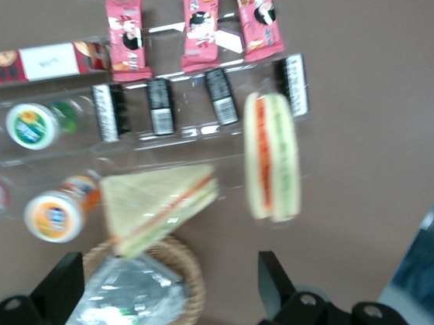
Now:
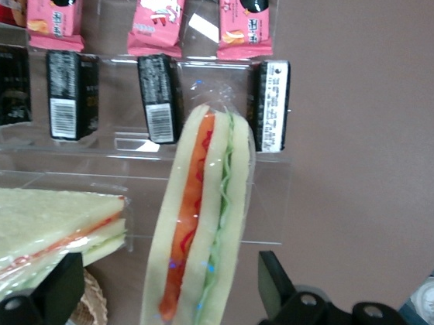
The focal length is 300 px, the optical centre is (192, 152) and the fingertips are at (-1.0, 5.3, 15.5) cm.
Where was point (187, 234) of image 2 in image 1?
[266, 167]
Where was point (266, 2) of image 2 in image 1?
[274, 15]
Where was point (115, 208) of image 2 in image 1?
[208, 171]
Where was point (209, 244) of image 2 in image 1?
[281, 169]
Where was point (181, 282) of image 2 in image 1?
[270, 191]
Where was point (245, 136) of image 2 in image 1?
[285, 105]
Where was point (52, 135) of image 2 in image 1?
[156, 133]
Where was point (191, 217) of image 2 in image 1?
[265, 157]
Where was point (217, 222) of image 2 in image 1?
[282, 156]
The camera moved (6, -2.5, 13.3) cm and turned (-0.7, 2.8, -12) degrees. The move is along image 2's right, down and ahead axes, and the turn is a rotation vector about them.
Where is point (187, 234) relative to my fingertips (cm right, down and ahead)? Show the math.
Same point in image 1: (266, 167)
Lens distortion: small
With the camera's turn undone = (266, 167) rotated by (0.7, -2.8, 12) degrees = (246, 177)
Parallax in x = 246 - 187 = 59 px
Pixels from centre = 246 - 192 = 54 px
Depth = (focal length * move right - pixels from centre * move ahead) / parallax = (300 * 6 - 54 * 13.3) / 59 = (1800 - 718.2) / 59 = 1081.8 / 59 = 18.3 cm
Right of the camera = (x - centre x) * depth / focal length = (187 - 192) * 18.3 / 300 = -0.3 cm
Down from the camera = (y - centre y) * depth / focal length = (234 - 152) * 18.3 / 300 = 5.0 cm
From the fingertips = (right, down, depth) - fingertips = (-0.3, 5.0, 18.3) - (-1.0, 5.3, 15.5) = (0.7, -0.3, 2.8) cm
Between the fingers? no
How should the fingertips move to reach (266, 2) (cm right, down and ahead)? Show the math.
Same point in image 1: (274, 15)
Lens distortion: small
With the camera's turn undone = (274, 15) rotated by (0.7, -2.8, 12) degrees = (286, 31)
Parallax in y = 31 - 2 = 29 px
Pixels from centre = 31 - 152 = -121 px
Depth = (focal length * move down - pixels from centre * move ahead) / parallax = (300 * (-2.5) - (-121) * 13.3) / 29 = (-750 - (-1609.3)) / 29 = 859.3 / 29 = 29.6 cm
Right of the camera ≈ 7.4 cm
Down from the camera ≈ -14.9 cm
From the fingertips = (right, down, depth) - fingertips = (7.4, -14.9, 29.6) - (-1.0, 5.3, 15.5) = (8.4, -20.2, 14.1) cm
Between the fingers? no
